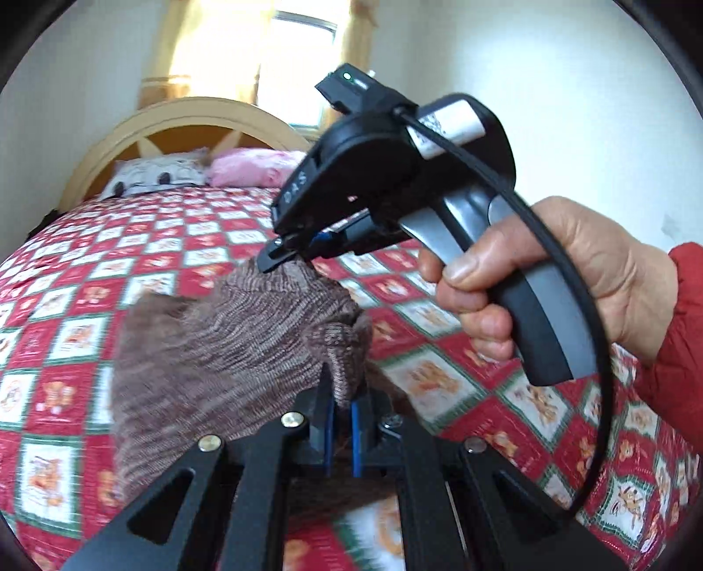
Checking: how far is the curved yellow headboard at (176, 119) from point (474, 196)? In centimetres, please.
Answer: About 172.5 centimetres.
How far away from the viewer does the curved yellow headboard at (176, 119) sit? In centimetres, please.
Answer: About 106.5 centimetres.
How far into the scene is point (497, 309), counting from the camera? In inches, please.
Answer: About 3.8 inches.
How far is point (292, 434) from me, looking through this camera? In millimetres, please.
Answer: About 73 millimetres.
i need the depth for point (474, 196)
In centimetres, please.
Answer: About 10.1 centimetres.
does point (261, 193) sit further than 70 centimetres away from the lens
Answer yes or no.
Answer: Yes.
